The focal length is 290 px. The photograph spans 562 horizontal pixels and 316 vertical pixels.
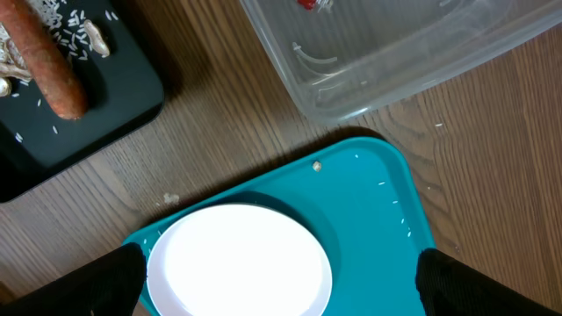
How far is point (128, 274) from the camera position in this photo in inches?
3.38

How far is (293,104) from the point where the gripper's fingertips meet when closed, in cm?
17.9

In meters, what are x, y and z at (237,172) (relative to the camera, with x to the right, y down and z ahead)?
(-0.043, 0.013, 0.273)

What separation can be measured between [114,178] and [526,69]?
1.283 feet

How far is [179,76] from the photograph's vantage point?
24.2 cm

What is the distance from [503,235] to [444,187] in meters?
0.10

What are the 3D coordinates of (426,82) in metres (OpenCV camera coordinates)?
(0.123, -0.066, 0.244)

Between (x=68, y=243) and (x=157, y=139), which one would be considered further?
(x=68, y=243)

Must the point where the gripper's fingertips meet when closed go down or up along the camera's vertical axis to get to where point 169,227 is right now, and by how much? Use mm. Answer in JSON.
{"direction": "down", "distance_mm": 30}

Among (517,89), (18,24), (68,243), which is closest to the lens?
(18,24)

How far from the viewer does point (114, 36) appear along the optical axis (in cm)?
22.8

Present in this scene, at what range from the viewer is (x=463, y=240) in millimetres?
309

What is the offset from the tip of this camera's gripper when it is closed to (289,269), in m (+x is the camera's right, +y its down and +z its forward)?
(0.008, 0.082, 0.206)

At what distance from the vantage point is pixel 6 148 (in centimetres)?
25.4

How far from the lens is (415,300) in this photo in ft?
1.08

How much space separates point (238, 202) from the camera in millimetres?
278

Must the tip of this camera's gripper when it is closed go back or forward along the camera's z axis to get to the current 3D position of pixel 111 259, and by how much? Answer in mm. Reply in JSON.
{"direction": "back", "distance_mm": 17}

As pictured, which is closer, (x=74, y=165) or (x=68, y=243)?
(x=74, y=165)

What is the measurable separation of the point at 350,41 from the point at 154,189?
224 millimetres

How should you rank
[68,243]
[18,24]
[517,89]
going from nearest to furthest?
[18,24]
[517,89]
[68,243]

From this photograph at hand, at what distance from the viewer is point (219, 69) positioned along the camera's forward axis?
0.793 feet

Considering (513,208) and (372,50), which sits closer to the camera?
(372,50)

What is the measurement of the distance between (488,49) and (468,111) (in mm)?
54

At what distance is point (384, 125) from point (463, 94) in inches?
2.99

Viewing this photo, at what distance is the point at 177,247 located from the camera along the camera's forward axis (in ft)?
0.93

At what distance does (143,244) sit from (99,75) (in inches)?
6.50

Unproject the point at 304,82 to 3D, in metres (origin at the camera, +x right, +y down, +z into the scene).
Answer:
(0.018, -0.066, 0.245)
